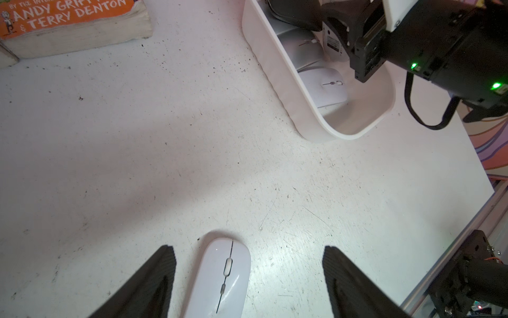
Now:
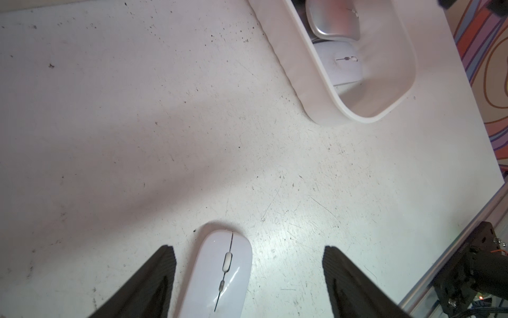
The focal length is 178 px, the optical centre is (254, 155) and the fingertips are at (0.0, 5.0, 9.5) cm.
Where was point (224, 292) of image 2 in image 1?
[226, 296]
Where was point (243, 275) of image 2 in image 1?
[242, 280]
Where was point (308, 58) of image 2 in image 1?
[294, 84]
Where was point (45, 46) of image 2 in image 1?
[76, 83]
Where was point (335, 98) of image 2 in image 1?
[319, 117]
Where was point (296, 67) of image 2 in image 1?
[287, 92]
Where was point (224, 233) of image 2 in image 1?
[225, 241]
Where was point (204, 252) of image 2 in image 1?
[207, 257]
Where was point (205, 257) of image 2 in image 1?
[207, 262]
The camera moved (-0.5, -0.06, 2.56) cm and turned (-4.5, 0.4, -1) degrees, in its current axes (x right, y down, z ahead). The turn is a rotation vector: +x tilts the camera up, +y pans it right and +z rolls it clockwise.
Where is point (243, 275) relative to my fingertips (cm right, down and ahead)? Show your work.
Match in image 1: (242, 280)
Lens distortion: small, but non-square pixels can throw off triangulation
Depth by eye ≈ 17.2 cm
Right of the camera ≈ -1.1 cm
Down from the camera ≈ 10.9 cm
Offset = (right, down, depth) - fingertips = (-1.1, 10.9, 17.2) - (0.0, 5.0, 9.5) = (-1.1, 5.9, 7.7) cm
Between the fingers? no
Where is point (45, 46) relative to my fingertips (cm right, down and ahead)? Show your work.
Match in image 1: (76, 83)
Lens distortion: small
With the camera's turn undone = (76, 83) rotated by (4.5, -0.4, 1) degrees = (68, 62)
Shift in x = 68 - 45 = 23 px
Pixels from centre = 68 - 254 = -186 px
Depth = (focal length × move right - pixels from centre × move ahead) / shift = (178 × (-0.5) - (-186) × 2.56) / 23 = (-89 - (-476.16)) / 23 = 387.16 / 23 = 16.8 cm
Right of the camera ≈ -19.8 cm
Down from the camera ≈ -9.7 cm
Offset = (right, down, depth) - fingertips = (-19.8, -9.7, 16.8) - (0.0, 5.0, 9.5) = (-19.8, -14.7, 7.3) cm
Between the fingers? no
